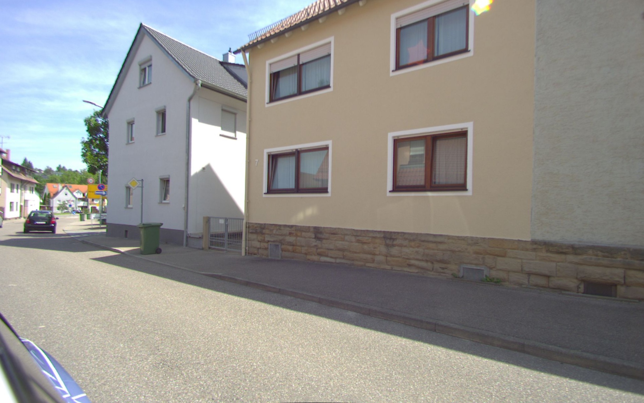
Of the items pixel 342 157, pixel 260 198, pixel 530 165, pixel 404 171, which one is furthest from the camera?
pixel 260 198

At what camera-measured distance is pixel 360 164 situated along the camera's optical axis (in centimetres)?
845

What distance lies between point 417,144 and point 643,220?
4249 mm

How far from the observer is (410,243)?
7517 mm

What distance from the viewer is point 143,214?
1564 cm

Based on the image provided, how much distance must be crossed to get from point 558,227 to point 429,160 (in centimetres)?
272

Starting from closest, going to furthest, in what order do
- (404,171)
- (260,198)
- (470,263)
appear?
(470,263) → (404,171) → (260,198)

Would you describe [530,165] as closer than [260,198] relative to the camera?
Yes

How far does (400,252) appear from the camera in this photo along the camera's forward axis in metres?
7.66

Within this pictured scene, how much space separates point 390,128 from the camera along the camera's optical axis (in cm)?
798

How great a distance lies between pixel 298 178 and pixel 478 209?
5.07 metres

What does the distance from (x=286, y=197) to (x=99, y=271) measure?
17.3 ft

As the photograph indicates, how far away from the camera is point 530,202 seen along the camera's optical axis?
6192mm

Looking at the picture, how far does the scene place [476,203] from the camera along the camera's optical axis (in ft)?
22.2

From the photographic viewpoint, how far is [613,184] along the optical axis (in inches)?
216

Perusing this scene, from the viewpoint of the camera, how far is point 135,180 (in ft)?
53.3

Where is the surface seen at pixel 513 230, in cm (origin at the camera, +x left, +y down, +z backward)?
(-371, 55, -633)

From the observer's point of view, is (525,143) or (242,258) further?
(242,258)

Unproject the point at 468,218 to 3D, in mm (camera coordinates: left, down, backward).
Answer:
(-3086, 350, -6804)

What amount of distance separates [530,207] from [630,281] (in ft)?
5.77

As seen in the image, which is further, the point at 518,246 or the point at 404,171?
the point at 404,171

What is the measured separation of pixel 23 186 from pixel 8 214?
30.0 feet

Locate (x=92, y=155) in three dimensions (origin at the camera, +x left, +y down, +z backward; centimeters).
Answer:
(1373, -263, -2045)
